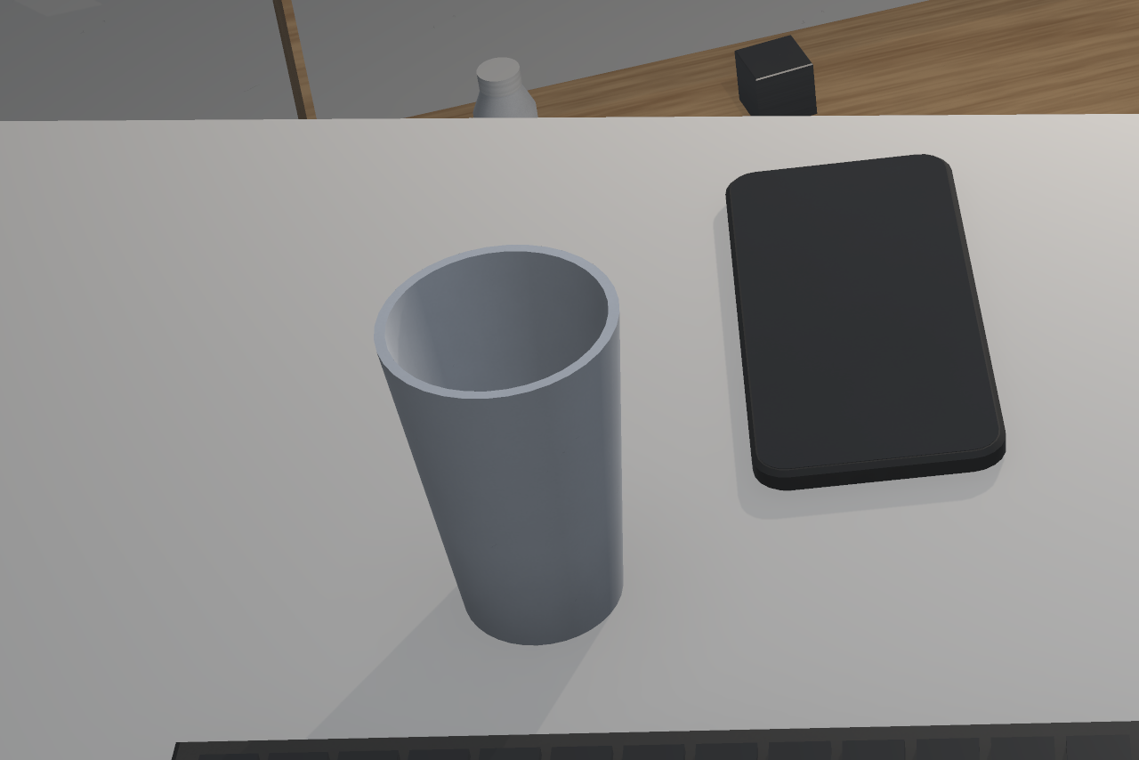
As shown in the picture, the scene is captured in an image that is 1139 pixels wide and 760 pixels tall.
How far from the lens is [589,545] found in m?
0.796

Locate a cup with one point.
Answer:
[520, 446]

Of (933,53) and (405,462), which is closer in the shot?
(405,462)

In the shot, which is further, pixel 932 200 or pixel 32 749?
pixel 932 200

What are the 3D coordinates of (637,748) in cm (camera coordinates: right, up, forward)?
(1.8, -9.6, 75.7)

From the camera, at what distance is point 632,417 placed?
0.888 m

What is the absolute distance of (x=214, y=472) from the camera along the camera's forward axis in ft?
2.925

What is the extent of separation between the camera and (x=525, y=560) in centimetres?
79.0

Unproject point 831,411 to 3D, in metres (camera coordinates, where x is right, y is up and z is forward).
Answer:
(0.078, -0.009, 0.866)

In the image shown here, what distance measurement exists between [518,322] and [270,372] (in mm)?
146

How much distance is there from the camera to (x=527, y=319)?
2.644ft

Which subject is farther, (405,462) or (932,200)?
(932,200)

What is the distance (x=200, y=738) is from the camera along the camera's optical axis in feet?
2.636

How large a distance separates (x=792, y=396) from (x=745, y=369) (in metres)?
0.021

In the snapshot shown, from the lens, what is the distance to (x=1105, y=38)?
2132 millimetres

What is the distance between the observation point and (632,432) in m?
0.883

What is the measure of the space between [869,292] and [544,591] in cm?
17.1
